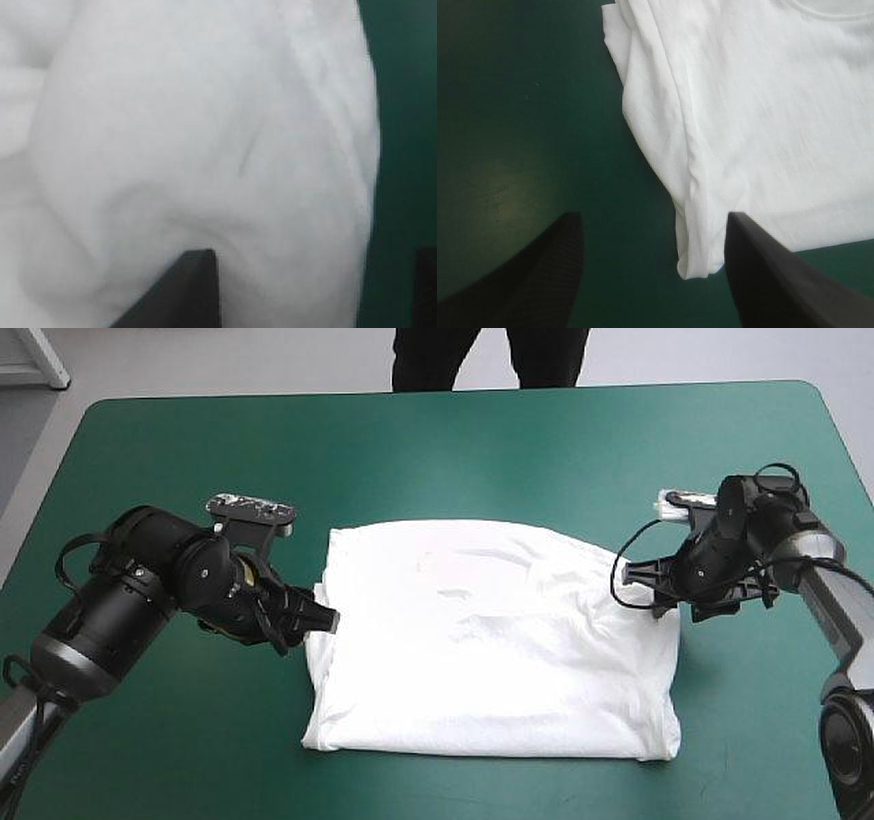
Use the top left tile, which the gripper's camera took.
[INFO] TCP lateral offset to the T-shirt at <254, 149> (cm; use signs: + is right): -1
